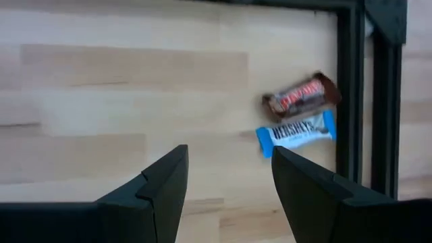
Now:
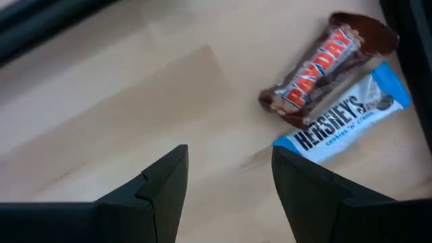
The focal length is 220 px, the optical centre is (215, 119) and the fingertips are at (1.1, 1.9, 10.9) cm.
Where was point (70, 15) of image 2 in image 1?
out of view
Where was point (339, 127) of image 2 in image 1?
[298, 132]
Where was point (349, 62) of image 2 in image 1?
[316, 99]
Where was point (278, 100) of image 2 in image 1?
[274, 101]
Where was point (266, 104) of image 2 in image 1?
[265, 101]
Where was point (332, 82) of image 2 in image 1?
[304, 107]
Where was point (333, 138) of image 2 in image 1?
[293, 138]
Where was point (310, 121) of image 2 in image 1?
[284, 123]
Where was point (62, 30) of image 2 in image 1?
out of view
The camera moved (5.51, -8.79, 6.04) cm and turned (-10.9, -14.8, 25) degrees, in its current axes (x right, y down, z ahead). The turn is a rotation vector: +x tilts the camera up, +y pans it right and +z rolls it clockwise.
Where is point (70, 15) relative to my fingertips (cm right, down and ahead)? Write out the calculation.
Match in image 1: out of view, so can't triangulate
Depth by eye ≈ 14.3 cm
Right of the camera = (x - centre x) · depth / focal length = (70 - 215) · 14.3 / 220 = -9.4 cm
Down from the camera = (y - centre y) · depth / focal length = (15 - 119) · 14.3 / 220 = -6.8 cm
Offset = (right, down, depth) - fingertips = (-9.4, -6.8, 14.3) - (1.1, 1.9, 10.9) = (-10.5, -8.7, 3.4) cm
Between the fingers? no
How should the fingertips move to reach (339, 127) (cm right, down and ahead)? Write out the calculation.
Match in image 1: (298, 132)
Lens distortion: small
With the camera's turn undone = (298, 132) rotated by (10.9, 14.8, -25) degrees = (360, 33)
Shift in y = 33 - 127 = -94 px
Pixels from centre = 33 - 119 = -86 px
Depth = (focal length · move down - pixels from centre · move ahead) / shift = (220 · (-8.79) - (-86) · 6.04) / (-94) = (-1933.8 - (-519.44)) / (-94) = -1414.36 / (-94) = 15.0 cm
Right of the camera = (x - centre x) · depth / focal length = (339 - 215) · 15.0 / 220 = 8.5 cm
Down from the camera = (y - centre y) · depth / focal length = (127 - 119) · 15.0 / 220 = 0.5 cm
Offset = (right, down, depth) - fingertips = (8.5, 0.5, 15.0) - (1.1, 1.9, 10.9) = (7.4, -1.4, 4.1) cm
Between the fingers? no
